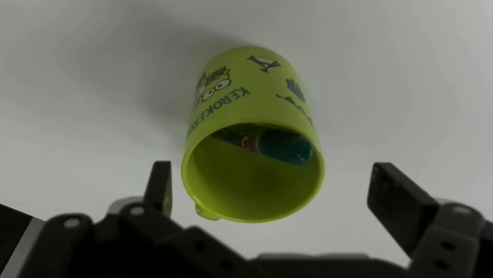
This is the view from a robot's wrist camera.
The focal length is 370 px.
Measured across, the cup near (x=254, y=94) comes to 7.5 centimetres.
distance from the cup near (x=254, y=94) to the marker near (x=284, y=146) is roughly 3.6 centimetres
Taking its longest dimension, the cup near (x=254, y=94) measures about 12.1 centimetres.
